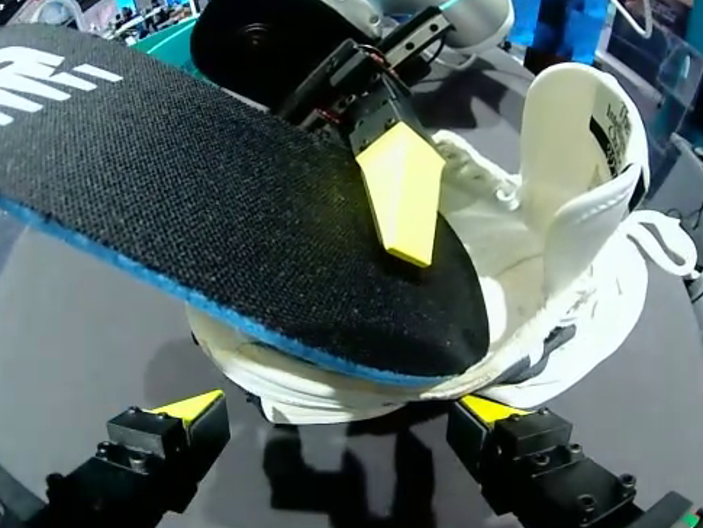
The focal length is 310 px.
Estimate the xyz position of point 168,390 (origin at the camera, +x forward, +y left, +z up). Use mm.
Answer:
(175, 130, -87)

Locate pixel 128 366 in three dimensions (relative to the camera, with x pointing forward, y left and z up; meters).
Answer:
(0.185, 0.177, -0.077)

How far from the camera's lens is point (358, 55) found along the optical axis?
0.111m

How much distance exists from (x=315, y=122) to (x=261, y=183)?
0.086 m

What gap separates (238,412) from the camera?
16.8cm

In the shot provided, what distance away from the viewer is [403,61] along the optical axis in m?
0.121

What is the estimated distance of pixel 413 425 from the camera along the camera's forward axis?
161 mm

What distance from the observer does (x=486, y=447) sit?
0.075m

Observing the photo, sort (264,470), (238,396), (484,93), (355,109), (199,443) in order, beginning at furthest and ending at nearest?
1. (484,93)
2. (238,396)
3. (264,470)
4. (355,109)
5. (199,443)

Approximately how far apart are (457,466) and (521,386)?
0.200 feet

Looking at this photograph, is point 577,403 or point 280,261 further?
point 577,403

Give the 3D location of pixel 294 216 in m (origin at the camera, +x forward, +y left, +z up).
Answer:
(0.068, 0.013, 0.011)

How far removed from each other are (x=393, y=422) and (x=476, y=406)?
0.083m

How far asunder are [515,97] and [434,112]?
0.178 meters

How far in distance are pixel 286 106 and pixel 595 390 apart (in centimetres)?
27.2

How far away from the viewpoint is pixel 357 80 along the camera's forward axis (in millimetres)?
116

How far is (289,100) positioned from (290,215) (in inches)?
4.16

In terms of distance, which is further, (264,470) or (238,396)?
(238,396)

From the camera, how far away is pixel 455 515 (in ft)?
0.413

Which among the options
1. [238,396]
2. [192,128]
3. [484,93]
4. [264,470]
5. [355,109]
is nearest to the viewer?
[192,128]

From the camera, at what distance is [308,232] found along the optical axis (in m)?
0.069

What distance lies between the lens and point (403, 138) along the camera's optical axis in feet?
0.289

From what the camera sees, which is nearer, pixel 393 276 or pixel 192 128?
pixel 192 128
